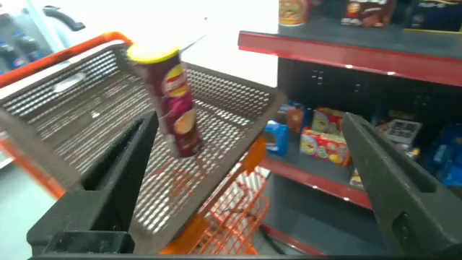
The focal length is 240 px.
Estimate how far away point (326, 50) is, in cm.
45.2
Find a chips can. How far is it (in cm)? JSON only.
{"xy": [173, 101], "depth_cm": 32.5}
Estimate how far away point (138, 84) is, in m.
0.569
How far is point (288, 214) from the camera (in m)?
0.917
